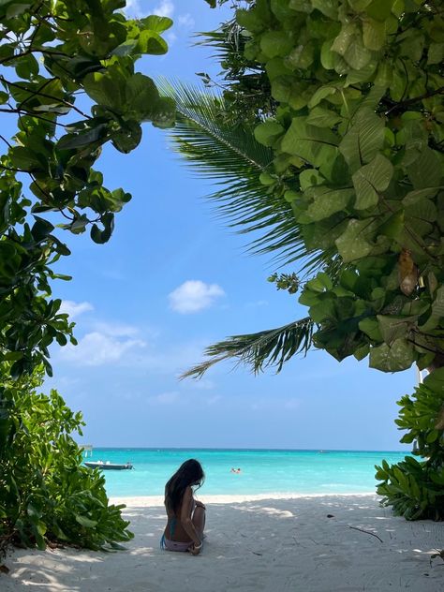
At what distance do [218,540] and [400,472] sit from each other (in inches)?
63.9

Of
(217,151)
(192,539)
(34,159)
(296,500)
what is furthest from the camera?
(296,500)

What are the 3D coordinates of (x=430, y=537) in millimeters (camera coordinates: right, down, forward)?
(1511, 1748, 3709)

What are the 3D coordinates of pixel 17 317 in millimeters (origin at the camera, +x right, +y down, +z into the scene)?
(-689, 71, 1722)

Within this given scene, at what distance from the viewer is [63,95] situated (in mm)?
1189

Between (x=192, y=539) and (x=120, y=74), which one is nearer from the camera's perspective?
(x=120, y=74)

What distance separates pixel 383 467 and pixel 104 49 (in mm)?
4572

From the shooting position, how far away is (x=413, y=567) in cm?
298

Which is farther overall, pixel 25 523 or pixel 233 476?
pixel 233 476

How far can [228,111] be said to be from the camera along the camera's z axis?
3850 mm

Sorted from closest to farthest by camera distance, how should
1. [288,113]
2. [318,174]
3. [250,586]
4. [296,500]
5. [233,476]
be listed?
[318,174]
[288,113]
[250,586]
[296,500]
[233,476]

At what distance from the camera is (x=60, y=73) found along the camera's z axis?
3.47 ft

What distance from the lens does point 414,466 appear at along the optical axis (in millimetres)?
4348

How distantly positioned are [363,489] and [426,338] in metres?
17.0

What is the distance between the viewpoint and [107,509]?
367cm

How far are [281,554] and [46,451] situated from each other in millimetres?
1804

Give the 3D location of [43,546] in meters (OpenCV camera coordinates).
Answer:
(-1.01, 1.42, 2.89)

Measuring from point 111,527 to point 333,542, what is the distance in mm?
1662

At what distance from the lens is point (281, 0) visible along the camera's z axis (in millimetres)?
821

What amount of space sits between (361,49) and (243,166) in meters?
4.62

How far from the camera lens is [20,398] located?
3180 mm

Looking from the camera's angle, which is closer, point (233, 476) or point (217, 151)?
point (217, 151)

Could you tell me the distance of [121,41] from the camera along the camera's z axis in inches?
36.3
